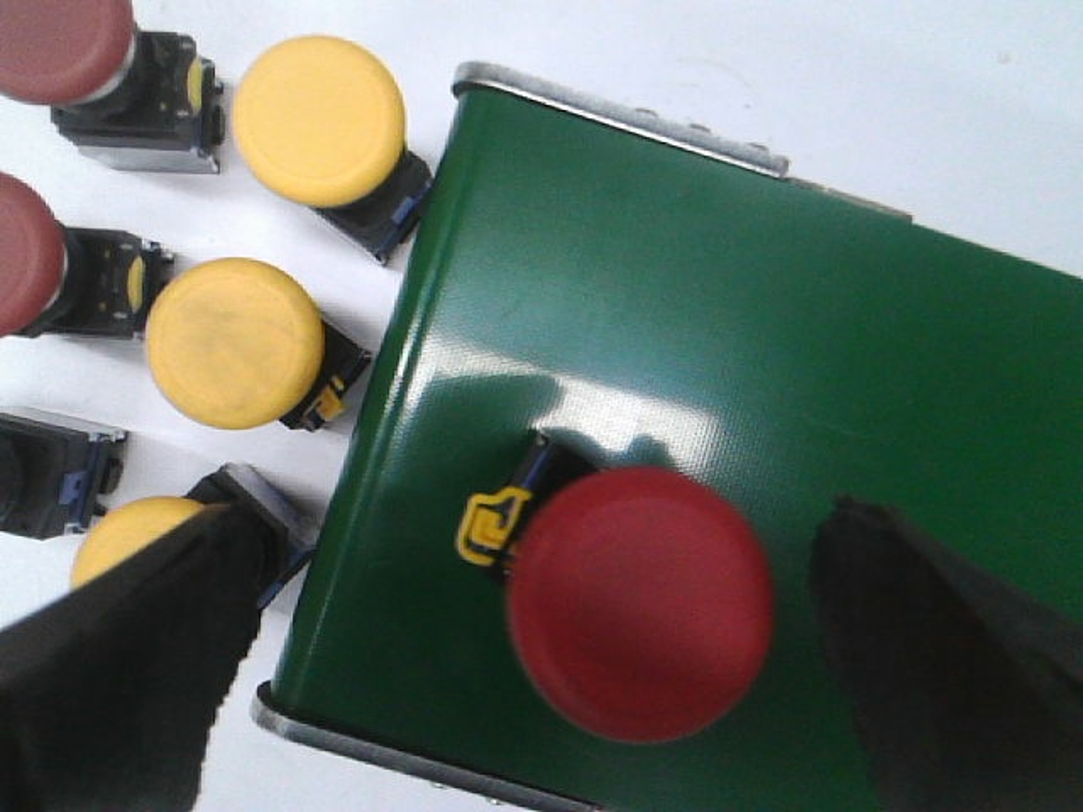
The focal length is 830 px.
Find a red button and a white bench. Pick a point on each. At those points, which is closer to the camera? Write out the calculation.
Red button: at (637, 601), depth ≈ 13.9 cm
White bench: at (948, 100), depth ≈ 27.4 cm
Comparison: 13.9 < 27.4
Closer: red button
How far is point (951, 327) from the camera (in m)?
0.20
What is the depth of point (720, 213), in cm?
19.6
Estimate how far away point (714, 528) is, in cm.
14.3
